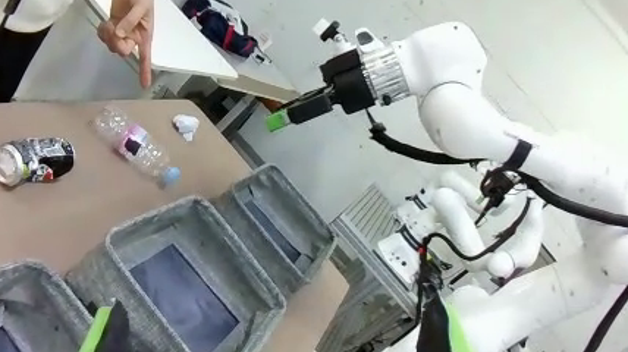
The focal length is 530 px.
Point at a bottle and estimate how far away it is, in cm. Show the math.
Location: (121, 134)
Edges: (100, 115), (176, 179)
Size in pixels = √((176 − 100)² + (179 − 115)²) = 99 px
True size ≈ 17.7 cm
Distance from the camera = focal length × true size ÷ size in pixels = 530 × 17.7 ÷ 99 = 94.8 cm
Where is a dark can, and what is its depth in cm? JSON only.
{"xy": [33, 159], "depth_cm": 64.0}
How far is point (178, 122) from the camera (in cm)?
111.5
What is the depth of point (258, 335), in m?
0.686
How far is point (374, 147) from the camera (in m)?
3.734
